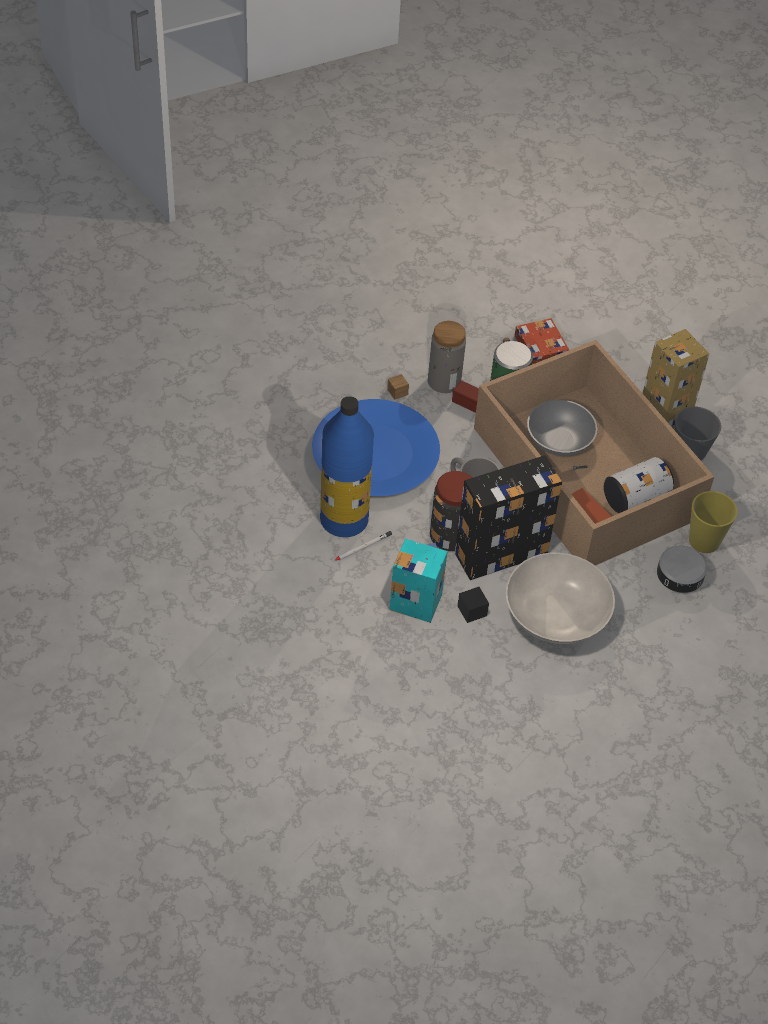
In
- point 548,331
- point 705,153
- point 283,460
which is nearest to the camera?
point 283,460

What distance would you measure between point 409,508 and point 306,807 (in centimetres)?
64.0

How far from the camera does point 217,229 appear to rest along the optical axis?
3.531 metres

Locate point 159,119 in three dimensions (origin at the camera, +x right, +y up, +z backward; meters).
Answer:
(-0.443, 0.774, -3.336)

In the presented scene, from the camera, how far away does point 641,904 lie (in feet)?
8.598

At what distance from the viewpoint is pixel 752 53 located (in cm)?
399.7

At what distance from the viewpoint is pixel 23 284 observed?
3.404 metres

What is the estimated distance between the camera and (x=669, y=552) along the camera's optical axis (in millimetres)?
3010

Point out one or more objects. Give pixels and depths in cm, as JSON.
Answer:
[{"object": "cube", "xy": [398, 387], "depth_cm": 323.5}, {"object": "bowl", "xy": [560, 598], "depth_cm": 297.4}]

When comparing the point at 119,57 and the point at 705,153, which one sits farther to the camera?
the point at 705,153

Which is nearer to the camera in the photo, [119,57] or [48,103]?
[119,57]

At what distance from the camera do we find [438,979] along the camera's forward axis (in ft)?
8.299

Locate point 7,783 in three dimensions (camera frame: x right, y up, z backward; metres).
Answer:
(-0.601, -0.433, -2.701)

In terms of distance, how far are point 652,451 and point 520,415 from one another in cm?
26.3

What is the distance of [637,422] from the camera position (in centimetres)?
316.9

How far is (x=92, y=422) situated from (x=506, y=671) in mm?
927

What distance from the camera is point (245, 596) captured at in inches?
116.14

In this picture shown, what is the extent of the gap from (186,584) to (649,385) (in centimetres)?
94.1
